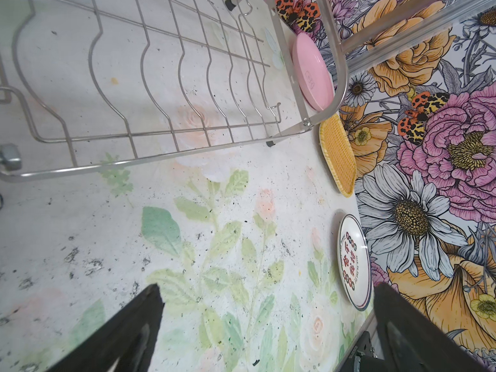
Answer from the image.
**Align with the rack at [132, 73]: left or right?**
left

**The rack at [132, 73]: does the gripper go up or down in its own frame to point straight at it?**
up

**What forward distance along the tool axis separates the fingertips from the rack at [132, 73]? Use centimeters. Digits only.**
17.3

